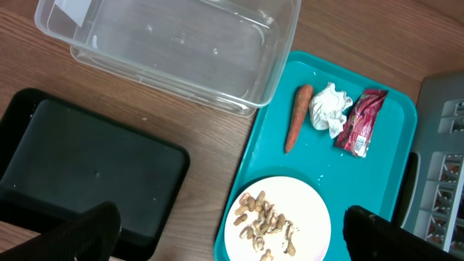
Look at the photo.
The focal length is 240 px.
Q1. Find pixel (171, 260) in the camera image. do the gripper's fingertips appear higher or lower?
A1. higher

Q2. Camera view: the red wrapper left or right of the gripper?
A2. right

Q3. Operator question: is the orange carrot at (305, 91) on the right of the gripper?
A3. yes

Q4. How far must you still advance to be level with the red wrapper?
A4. 302 mm

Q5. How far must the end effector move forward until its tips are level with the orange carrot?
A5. 327 mm

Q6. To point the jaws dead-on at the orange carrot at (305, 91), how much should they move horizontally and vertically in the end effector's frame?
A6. 127 mm right; 46 mm down

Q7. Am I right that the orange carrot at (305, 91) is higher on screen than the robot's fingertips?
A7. yes

